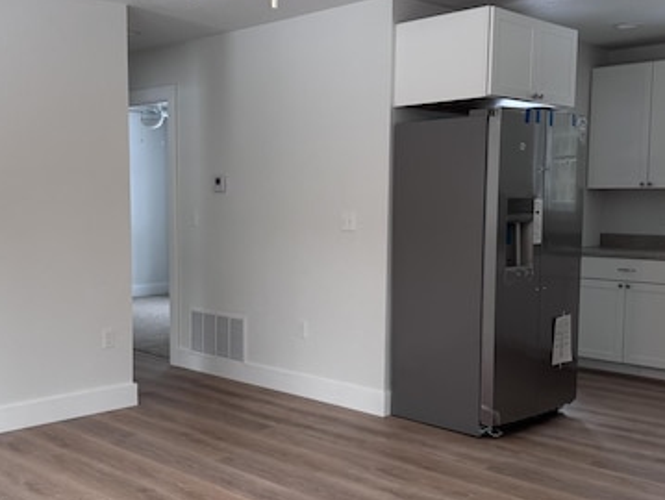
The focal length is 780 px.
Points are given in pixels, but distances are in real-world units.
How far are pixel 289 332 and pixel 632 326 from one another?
2550 mm

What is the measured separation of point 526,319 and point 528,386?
15.0 inches

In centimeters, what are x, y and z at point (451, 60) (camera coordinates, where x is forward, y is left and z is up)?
(438, -64, 104)

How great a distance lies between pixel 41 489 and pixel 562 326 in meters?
3.02

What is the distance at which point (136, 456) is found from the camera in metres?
3.84

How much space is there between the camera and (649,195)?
21.0 ft

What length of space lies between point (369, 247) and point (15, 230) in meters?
2.05

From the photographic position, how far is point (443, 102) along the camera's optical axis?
4.60m

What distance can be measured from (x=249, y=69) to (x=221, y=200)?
0.95m

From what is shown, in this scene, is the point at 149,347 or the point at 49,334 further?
the point at 149,347

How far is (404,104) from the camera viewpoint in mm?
4576

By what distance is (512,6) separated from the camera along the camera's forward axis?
16.1ft

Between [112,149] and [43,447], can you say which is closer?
[43,447]

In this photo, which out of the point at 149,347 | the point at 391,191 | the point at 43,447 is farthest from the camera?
the point at 149,347

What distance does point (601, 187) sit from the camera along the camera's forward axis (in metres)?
6.37

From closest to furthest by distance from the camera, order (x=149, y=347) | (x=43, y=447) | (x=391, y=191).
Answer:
1. (x=43, y=447)
2. (x=391, y=191)
3. (x=149, y=347)

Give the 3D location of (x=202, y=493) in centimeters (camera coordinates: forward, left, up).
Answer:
(339, 57, -108)

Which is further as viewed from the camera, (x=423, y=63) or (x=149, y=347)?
(x=149, y=347)

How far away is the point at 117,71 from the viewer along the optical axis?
465cm

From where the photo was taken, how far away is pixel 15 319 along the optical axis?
13.9 feet

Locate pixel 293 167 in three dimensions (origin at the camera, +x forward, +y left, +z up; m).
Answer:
(5.15, 0.26, 0.54)

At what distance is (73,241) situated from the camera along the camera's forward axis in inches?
176

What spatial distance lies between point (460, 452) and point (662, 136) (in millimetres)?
3249
